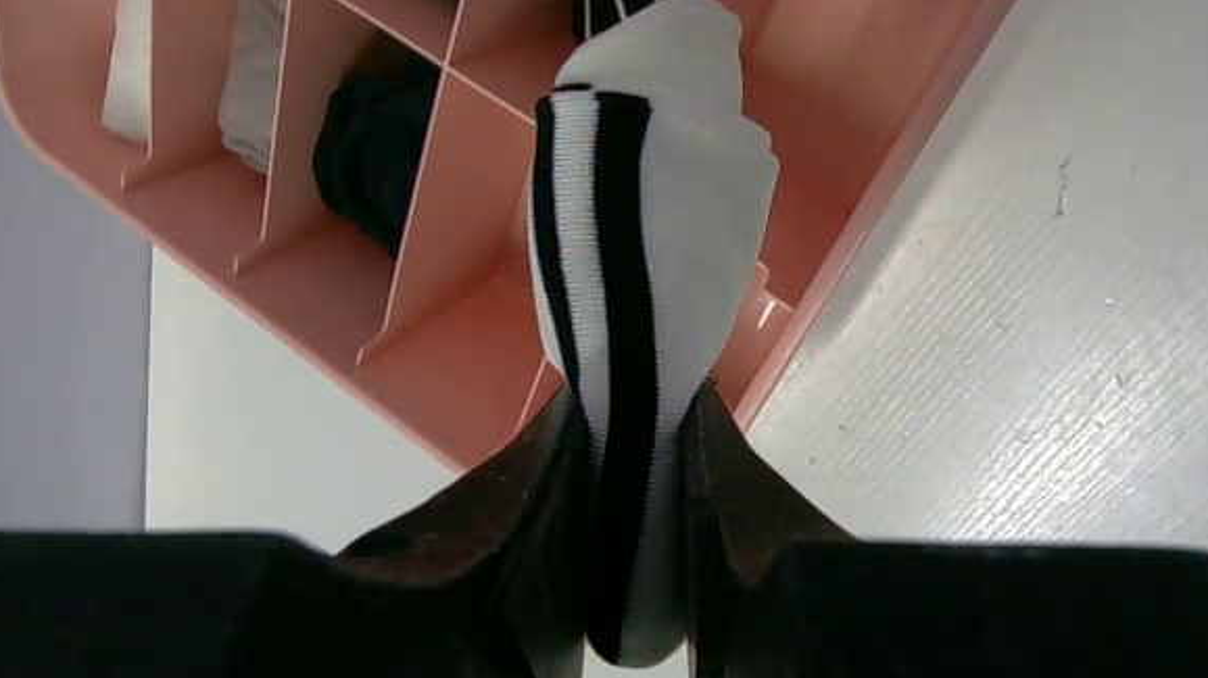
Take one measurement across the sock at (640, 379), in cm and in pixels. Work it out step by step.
Actual size: about 10.9 cm
Edges: (620, 664), (667, 0)
Size in the image = sqrt((667 - 620)^2 + (664 - 0)^2) = 666 px
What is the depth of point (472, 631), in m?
0.051
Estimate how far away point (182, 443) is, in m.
0.513
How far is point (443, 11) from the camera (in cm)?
24.6
